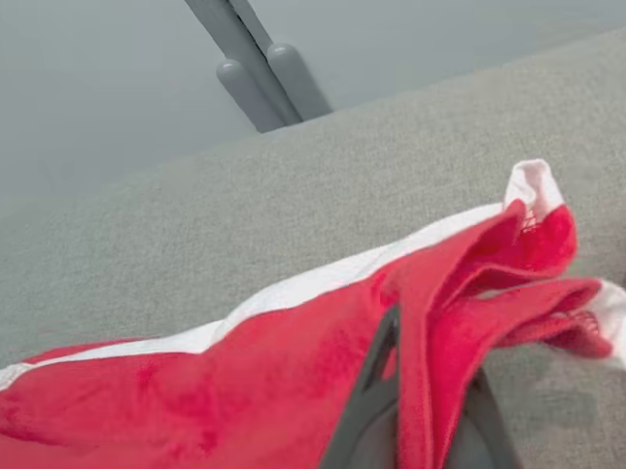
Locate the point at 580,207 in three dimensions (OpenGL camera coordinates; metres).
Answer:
(0.122, 0.013, -0.203)

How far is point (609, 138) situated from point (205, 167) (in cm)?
26.6

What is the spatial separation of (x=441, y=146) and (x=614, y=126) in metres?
0.09

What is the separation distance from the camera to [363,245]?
0.25 meters

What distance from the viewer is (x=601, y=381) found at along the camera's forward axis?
0.15m

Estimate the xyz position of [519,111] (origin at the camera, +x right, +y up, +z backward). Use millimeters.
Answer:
(116, 71, -260)

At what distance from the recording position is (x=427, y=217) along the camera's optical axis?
240 millimetres

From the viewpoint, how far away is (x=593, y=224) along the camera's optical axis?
193 mm

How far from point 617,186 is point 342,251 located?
13.8cm

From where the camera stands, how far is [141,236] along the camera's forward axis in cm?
34.6

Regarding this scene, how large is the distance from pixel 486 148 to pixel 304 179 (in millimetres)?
112

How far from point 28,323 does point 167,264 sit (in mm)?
107

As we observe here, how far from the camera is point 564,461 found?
149 mm

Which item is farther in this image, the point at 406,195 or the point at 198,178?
the point at 198,178

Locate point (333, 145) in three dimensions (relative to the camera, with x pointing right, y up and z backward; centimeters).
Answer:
(1.4, 5.7, -31.4)

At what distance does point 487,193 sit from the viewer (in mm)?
232

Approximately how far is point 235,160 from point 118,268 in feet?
0.34

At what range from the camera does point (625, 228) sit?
0.19 metres

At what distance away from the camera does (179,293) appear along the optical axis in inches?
11.35

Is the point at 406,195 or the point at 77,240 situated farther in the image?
the point at 77,240

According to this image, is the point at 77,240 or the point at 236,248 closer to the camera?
the point at 236,248
